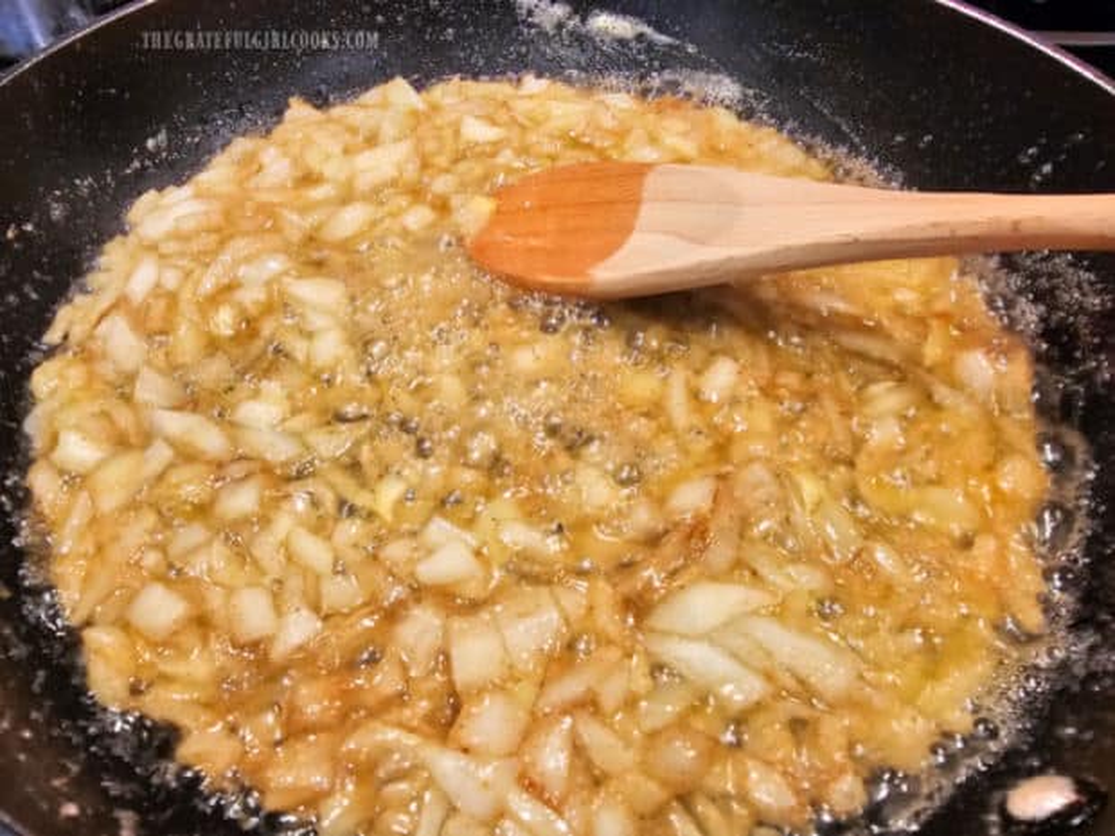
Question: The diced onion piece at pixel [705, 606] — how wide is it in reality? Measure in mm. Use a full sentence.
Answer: Side to side, the width of the diced onion piece at pixel [705, 606] is about 10 millimetres.

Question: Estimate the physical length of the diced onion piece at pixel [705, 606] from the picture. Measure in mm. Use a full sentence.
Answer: The longest side of the diced onion piece at pixel [705, 606] is approximately 25 millimetres.

